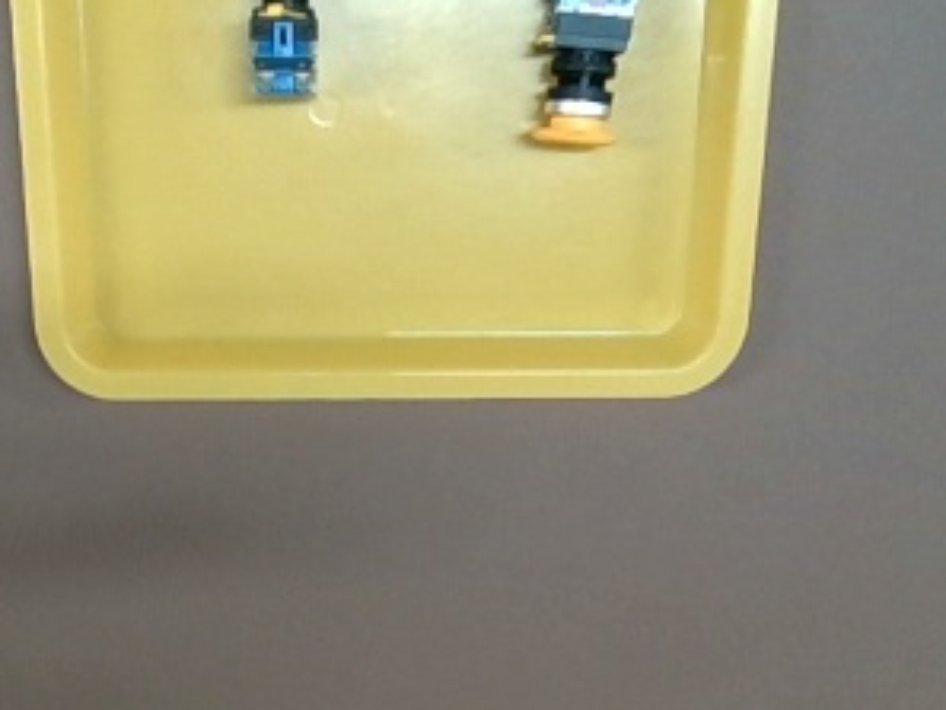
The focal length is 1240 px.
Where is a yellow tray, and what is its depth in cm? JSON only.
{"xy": [364, 240], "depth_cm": 58.9}
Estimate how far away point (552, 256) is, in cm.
58.8
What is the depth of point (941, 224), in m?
0.57
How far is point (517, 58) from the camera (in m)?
0.56
